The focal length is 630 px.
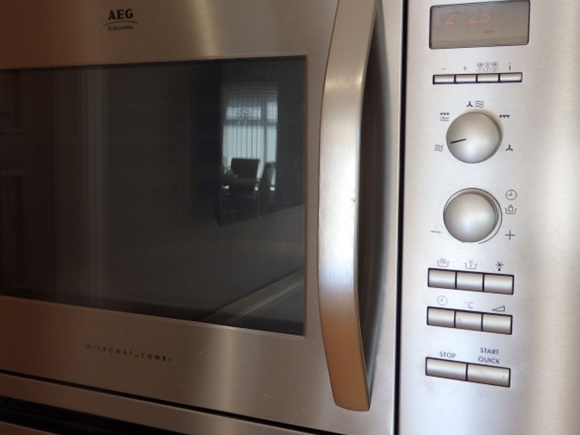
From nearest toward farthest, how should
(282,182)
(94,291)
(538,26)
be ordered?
(538,26) → (282,182) → (94,291)

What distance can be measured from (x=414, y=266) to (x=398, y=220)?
0.04 meters

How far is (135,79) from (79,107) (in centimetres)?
8

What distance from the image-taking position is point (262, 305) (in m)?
0.61

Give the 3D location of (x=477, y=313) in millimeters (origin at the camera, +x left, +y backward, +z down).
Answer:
(-151, -524, 77)

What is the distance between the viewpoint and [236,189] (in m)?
0.60

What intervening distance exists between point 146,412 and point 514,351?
0.38m

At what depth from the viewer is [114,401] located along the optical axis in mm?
688

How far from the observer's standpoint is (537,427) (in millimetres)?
522

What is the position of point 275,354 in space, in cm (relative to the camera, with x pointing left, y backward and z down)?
(1, -59, 13)

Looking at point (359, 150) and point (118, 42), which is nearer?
point (359, 150)

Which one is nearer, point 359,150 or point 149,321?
point 359,150

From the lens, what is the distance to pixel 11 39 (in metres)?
0.69

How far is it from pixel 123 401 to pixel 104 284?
128 millimetres

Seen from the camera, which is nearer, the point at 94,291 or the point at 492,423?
the point at 492,423

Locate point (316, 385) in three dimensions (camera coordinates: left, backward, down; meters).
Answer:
(-0.02, -0.58, 0.15)

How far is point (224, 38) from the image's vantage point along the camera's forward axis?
0.58 m

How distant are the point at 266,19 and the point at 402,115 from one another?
15 centimetres

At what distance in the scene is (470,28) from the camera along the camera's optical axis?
0.51 m

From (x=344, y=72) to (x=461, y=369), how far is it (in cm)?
26

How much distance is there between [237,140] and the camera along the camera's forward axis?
1.95 ft

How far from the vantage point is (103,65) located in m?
0.65

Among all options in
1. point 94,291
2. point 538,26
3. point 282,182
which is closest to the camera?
point 538,26
